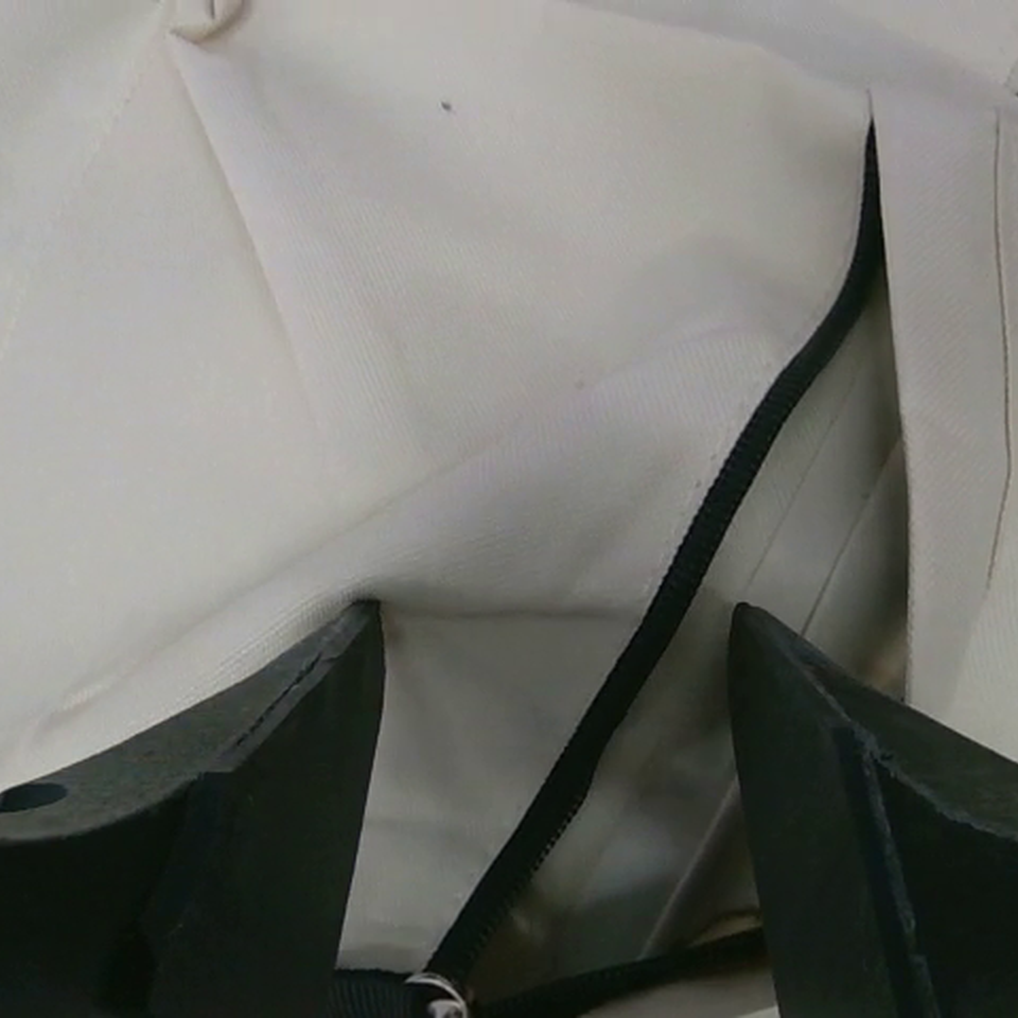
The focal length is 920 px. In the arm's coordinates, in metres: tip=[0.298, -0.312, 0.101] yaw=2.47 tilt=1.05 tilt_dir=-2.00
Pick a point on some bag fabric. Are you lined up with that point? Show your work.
Bag fabric: pixel (391, 319)
Where the gripper would land if lowered straight down: (559, 624)
Error right in the image ~ -0.036 m
Error up in the image ~ 0.057 m
Image right, in the arm's axes = (cos(yaw), sin(yaw)) = (cos(2.47), sin(2.47)) = (-0.783, 0.622)
Image up, in the arm's axes = (-sin(yaw), cos(yaw)) = (-0.622, -0.783)
Move = error right * image right + error up * image up = -0.036 * (-0.783, 0.622) + 0.057 * (-0.622, -0.783) = (-0.007, -0.067) m
Target = tip + move = (0.298, -0.312) + (-0.007, -0.067) = (0.291, -0.379) m
Length of the move = sqrt((-0.007)**2 + (-0.067)**2) = 0.067 m
Lined up (within 0.02 m)? 0.067 >= 0.02, so no
